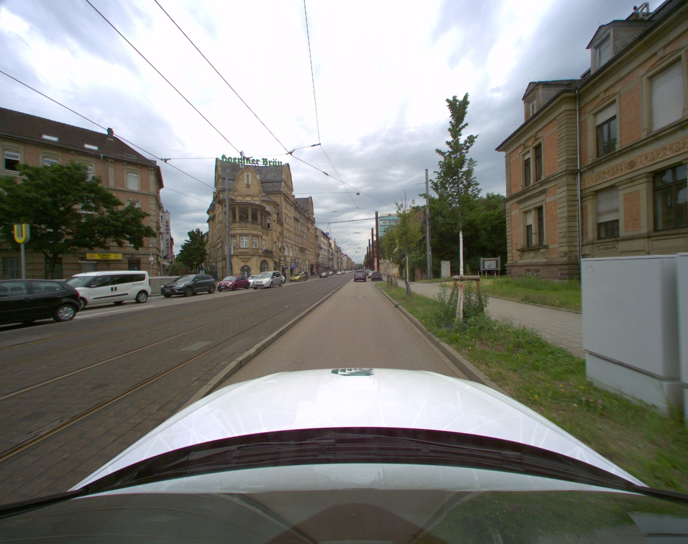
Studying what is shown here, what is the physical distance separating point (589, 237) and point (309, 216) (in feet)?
56.2

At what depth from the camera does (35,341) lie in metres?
6.01

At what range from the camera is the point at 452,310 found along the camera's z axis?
6.31m

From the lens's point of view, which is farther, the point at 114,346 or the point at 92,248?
the point at 92,248

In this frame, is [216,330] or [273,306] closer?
[216,330]

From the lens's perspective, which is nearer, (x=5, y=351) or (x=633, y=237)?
(x=5, y=351)

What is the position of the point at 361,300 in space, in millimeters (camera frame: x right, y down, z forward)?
(688, 1612, 14263)

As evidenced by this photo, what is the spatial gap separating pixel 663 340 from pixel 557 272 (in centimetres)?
1638

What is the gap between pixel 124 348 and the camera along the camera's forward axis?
511 cm

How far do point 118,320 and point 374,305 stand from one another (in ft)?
31.0

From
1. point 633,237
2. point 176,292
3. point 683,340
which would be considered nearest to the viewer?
point 683,340

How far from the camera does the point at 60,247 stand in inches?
884

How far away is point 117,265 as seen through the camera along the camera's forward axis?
1234 inches

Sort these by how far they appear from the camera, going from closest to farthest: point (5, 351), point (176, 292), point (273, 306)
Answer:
1. point (5, 351)
2. point (273, 306)
3. point (176, 292)

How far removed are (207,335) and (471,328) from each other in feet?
19.4

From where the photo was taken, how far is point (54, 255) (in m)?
28.0

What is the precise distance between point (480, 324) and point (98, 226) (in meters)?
32.1

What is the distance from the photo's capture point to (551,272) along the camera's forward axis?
52.4ft

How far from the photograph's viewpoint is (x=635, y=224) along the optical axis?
38.7ft

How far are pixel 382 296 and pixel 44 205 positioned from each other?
2734 centimetres

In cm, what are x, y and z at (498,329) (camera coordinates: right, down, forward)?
(338, 132, 583)

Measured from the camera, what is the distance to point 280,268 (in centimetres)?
5329

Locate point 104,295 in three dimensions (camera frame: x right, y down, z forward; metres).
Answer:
(-12.10, 1.24, 12.73)
